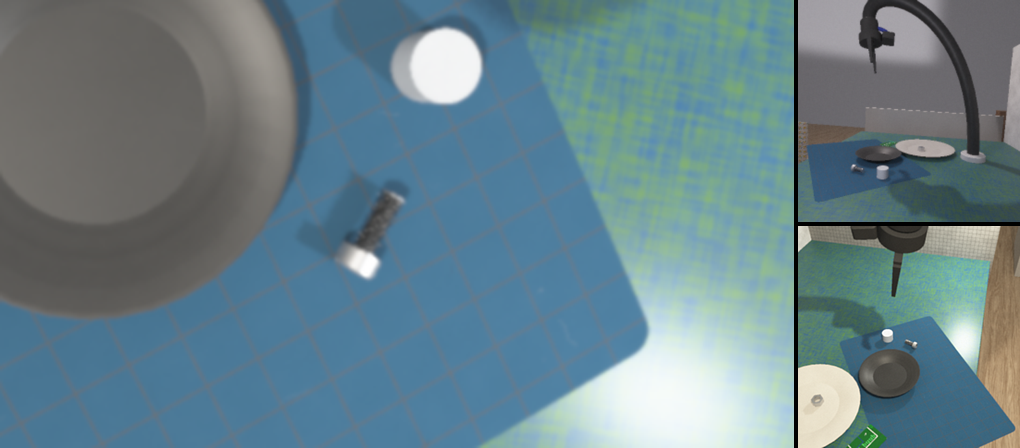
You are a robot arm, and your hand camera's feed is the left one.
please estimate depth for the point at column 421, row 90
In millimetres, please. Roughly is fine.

398 mm

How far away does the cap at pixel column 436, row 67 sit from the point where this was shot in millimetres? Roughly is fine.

398 mm

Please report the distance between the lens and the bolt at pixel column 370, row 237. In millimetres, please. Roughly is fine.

413 mm

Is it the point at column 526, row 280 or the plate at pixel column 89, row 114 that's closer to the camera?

the plate at pixel column 89, row 114

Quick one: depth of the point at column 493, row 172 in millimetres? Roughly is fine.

441 mm

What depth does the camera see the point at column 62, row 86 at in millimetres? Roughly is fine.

370 mm

